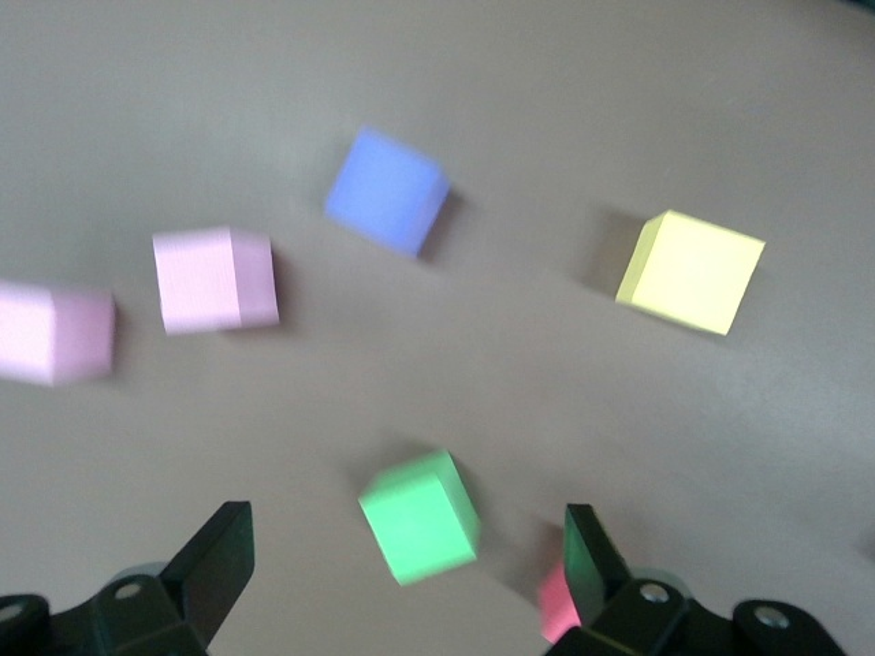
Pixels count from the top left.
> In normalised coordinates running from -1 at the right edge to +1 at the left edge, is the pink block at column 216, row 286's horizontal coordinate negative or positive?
positive
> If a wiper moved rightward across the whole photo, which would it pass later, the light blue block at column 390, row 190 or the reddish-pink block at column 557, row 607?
the reddish-pink block
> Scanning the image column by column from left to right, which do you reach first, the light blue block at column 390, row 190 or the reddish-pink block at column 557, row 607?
the light blue block
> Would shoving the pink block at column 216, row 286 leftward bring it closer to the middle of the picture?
no
